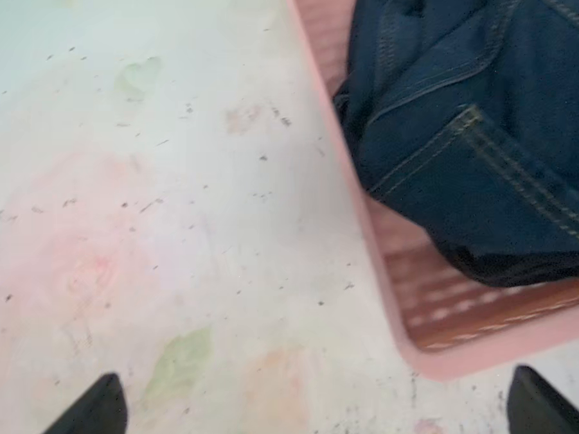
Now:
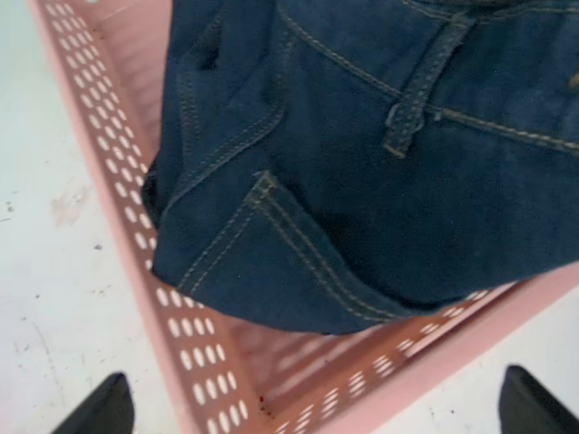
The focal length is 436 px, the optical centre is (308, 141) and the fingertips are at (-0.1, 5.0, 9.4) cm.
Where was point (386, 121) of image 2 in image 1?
out of view
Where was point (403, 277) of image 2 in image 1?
out of view
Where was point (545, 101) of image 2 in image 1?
out of view
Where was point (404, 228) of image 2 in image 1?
out of view
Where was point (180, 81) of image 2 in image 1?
[383, 22]
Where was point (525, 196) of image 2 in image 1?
out of view
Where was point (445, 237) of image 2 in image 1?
out of view
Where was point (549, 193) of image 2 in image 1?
out of view
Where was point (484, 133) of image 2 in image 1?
out of view
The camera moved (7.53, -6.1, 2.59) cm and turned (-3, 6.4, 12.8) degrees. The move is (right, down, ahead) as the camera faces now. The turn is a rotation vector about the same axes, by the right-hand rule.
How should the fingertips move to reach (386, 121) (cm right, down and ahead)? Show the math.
In image 1: out of view, so can't triangulate
Estimated depth ≈ 18.7 cm
Right of the camera = (x - centre x) · depth / focal length = (386 - 308) · 18.7 / 436 = 3.3 cm
Down from the camera = (y - centre y) · depth / focal length = (121 - 141) · 18.7 / 436 = -0.9 cm
From the fingertips = (right, down, depth) - fingertips = (3.3, -0.9, 18.7) - (-0.1, 5.0, 9.4) = (3.4, -5.9, 9.3) cm
Between the fingers? no
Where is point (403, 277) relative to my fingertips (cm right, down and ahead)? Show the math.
In image 1: out of view, so can't triangulate
Estimated depth ≈ 16.5 cm
Right of the camera ≈ 3.6 cm
Down from the camera ≈ 4.8 cm
From the fingertips = (right, down, depth) - fingertips = (3.6, 4.8, 16.5) - (-0.1, 5.0, 9.4) = (3.7, -0.2, 7.1) cm
Between the fingers? no
